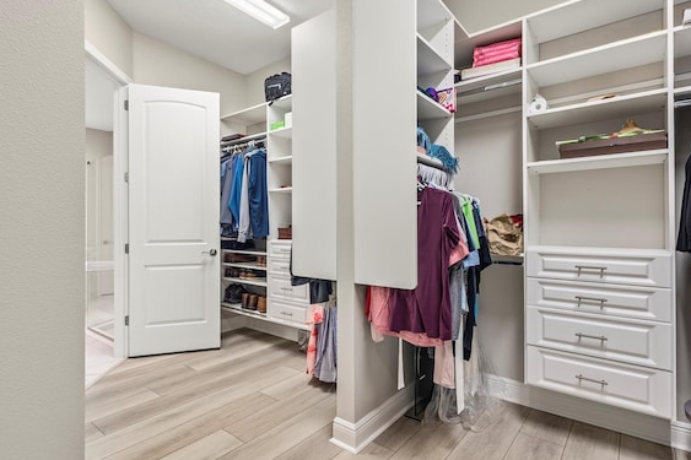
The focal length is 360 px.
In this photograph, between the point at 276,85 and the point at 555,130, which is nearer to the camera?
the point at 555,130

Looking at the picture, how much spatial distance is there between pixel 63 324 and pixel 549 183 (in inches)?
92.4

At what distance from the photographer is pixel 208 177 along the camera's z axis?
3.37 m

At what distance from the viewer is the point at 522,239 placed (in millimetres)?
2059

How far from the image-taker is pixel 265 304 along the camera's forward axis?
3.44 m

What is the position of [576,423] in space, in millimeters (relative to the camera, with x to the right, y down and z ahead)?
(1298, 1088, 2007)

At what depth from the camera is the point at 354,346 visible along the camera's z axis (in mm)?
1795

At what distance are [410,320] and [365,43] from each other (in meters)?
1.36

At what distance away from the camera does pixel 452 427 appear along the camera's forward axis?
1971mm

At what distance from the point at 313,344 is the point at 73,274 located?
195 centimetres

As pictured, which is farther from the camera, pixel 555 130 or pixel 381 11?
pixel 555 130

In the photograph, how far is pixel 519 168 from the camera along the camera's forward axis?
7.42 feet

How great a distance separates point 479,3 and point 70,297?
276cm

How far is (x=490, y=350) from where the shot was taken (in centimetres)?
237

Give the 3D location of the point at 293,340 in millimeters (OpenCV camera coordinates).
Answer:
(-496, 1066, 3491)

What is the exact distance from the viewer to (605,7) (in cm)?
185

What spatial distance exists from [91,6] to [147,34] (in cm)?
78

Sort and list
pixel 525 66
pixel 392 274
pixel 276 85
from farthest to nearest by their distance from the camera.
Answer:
pixel 276 85, pixel 525 66, pixel 392 274

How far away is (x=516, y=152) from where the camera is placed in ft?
7.46

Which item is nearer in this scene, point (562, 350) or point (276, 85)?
point (562, 350)

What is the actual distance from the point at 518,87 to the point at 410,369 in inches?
73.0

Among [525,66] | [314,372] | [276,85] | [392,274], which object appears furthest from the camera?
[276,85]

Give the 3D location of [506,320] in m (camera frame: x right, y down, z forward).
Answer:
(1.04, 0.59, 2.31)
